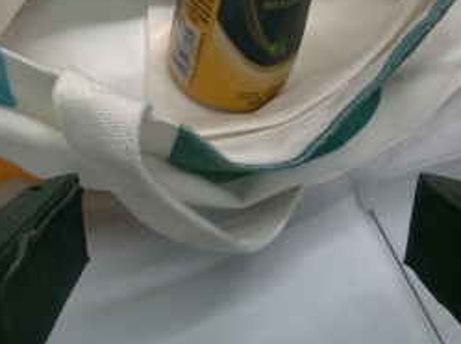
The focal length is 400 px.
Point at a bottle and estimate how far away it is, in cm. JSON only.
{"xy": [245, 24], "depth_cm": 15.0}
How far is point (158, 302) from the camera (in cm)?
15.0
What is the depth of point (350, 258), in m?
0.170
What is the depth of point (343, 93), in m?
0.122
